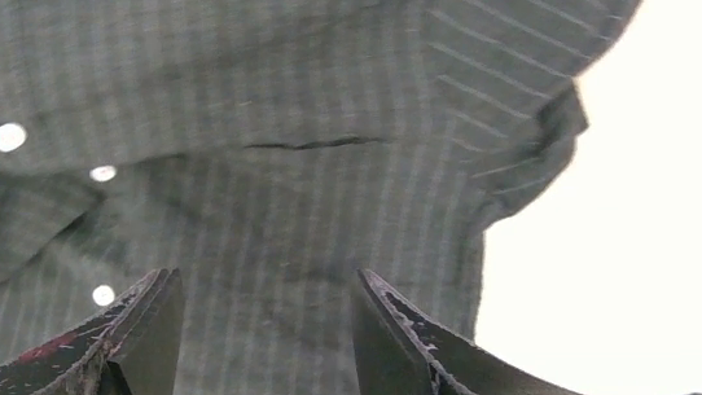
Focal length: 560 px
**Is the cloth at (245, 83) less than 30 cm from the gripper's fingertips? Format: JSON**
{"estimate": true}

